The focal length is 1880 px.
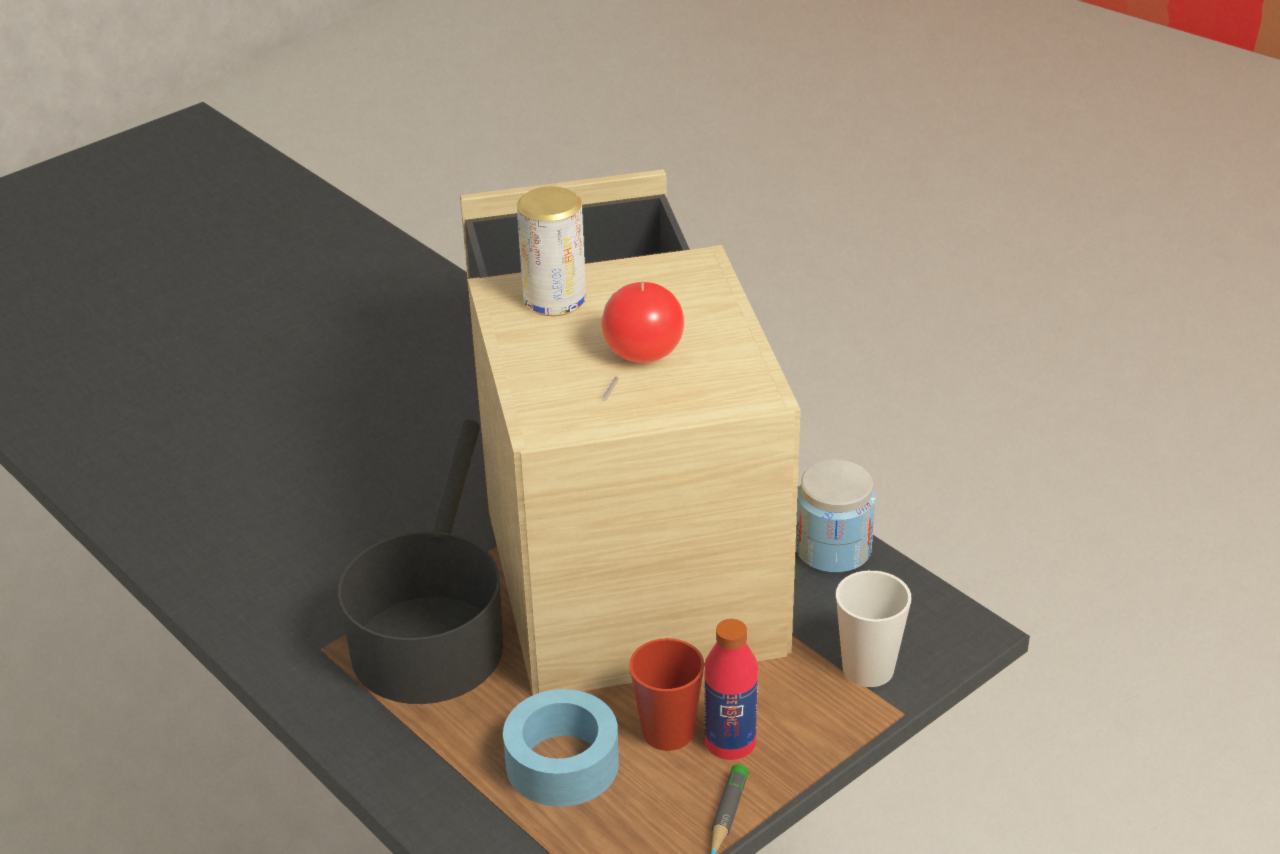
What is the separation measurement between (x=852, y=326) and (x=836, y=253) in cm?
28.6

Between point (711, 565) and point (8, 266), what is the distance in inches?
50.91

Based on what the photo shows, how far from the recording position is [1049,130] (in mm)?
4578

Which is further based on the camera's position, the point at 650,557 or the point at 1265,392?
the point at 1265,392

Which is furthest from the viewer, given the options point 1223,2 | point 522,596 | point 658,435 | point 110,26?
point 1223,2

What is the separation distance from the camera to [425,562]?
6.795 feet

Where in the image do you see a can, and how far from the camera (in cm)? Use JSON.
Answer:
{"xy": [551, 250], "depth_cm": 191.0}

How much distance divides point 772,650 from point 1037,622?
131.4cm

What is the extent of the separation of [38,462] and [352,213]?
664mm

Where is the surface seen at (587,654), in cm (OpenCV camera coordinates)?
(-5.4, 23.6, 195.4)

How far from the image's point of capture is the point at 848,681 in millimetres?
1987

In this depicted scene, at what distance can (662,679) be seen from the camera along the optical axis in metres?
1.929

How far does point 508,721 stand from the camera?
188.6cm

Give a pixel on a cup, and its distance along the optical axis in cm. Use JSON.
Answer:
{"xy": [871, 625], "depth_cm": 191.2}

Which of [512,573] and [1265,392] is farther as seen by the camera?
[1265,392]

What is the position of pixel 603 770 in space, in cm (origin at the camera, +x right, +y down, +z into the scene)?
(-3.6, 33.8, 185.5)

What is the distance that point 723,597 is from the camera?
6.389 ft

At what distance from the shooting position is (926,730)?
3013 mm

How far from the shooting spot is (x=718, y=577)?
6.329 ft
